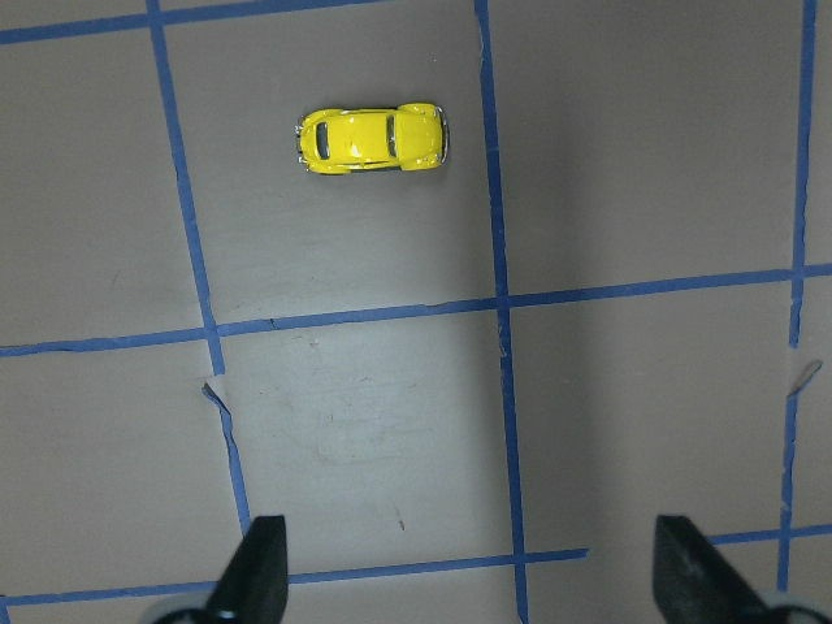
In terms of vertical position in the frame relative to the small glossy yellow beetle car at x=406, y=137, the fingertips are further down.
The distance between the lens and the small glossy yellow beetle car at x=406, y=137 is 17.3 inches.
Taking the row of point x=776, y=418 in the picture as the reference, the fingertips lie below it.
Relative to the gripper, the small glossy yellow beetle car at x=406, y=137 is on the left.
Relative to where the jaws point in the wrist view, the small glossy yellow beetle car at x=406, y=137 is 6.1 inches up.
